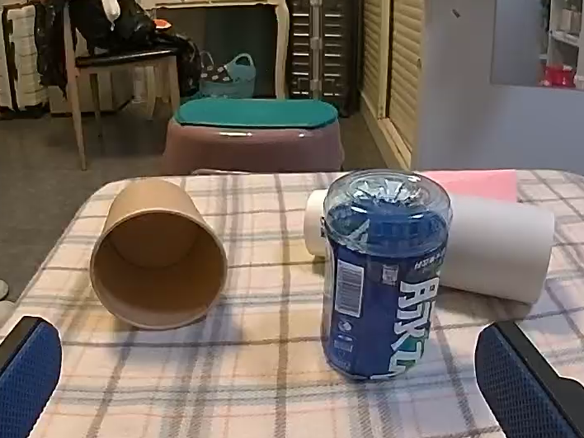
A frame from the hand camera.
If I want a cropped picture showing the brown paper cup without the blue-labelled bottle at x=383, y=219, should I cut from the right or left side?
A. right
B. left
A
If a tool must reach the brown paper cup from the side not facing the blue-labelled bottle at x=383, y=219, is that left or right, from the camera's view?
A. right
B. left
B
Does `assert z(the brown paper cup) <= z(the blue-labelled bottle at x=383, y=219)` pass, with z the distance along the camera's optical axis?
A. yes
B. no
B
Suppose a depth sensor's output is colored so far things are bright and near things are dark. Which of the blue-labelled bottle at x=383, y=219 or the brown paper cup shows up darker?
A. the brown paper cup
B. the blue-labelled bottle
B
